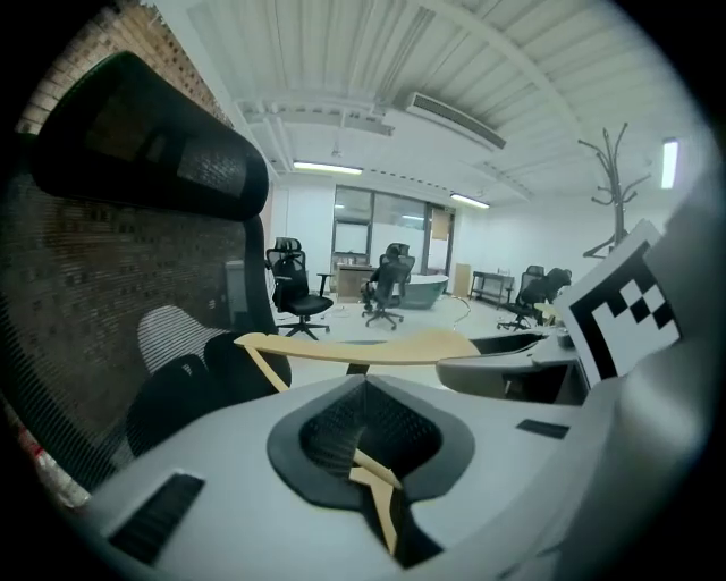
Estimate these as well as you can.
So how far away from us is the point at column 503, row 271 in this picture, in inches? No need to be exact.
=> 235
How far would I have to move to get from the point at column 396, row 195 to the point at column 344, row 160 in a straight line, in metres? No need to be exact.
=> 2.70
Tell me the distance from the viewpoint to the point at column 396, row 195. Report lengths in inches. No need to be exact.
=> 262
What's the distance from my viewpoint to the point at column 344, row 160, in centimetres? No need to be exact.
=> 480
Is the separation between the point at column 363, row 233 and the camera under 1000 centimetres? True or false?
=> True
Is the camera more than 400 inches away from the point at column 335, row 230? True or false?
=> False
